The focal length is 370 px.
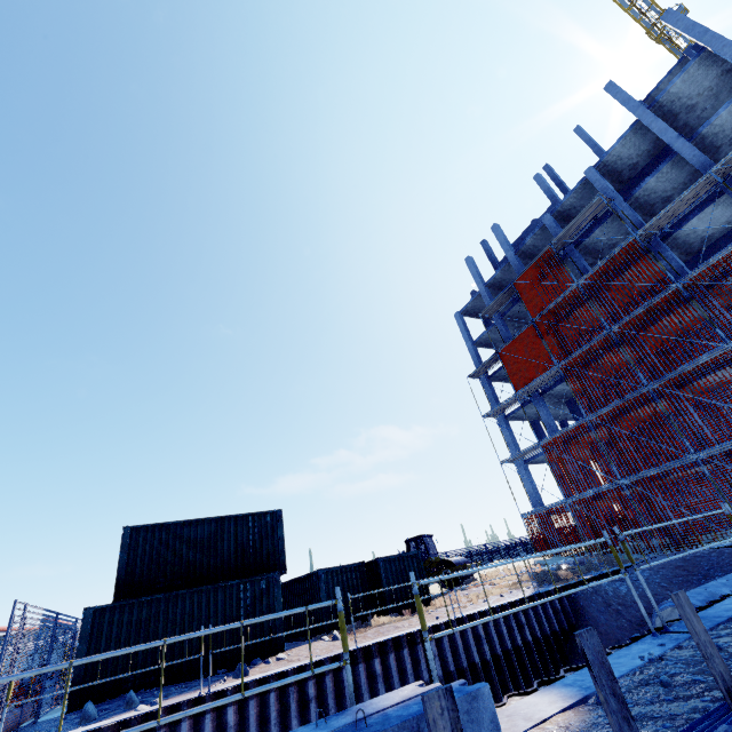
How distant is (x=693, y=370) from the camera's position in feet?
61.0

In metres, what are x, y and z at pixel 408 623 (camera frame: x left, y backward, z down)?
(-1.56, -13.27, 9.35)

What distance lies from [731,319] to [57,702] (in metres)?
33.5

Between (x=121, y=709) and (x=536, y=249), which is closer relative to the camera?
(x=121, y=709)

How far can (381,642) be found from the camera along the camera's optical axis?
11.0 metres

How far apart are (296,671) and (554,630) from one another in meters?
9.74

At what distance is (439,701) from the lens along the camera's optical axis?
159 cm

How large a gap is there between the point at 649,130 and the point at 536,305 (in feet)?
43.5

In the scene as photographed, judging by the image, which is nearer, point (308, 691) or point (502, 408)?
point (308, 691)

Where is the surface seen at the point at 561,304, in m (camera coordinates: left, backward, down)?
(-13.53, -25.39, -4.24)

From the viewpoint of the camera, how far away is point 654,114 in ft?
75.4

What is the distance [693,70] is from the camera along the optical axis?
71.6 feet

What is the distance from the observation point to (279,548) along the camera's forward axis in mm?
15758

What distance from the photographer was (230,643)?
12.4 m

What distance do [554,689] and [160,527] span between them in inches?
585

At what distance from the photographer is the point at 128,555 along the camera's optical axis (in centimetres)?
1366

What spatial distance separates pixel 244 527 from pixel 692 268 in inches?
1214

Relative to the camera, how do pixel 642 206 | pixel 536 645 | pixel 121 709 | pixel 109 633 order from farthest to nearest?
1. pixel 642 206
2. pixel 536 645
3. pixel 109 633
4. pixel 121 709

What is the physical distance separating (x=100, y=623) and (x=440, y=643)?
35.1 feet

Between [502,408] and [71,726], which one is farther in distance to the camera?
[502,408]

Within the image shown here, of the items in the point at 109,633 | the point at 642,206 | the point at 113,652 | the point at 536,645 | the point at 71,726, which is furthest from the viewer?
the point at 642,206

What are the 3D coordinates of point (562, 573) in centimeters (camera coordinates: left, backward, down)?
(-942, -1758, 997)

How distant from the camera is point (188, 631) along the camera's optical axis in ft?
39.6
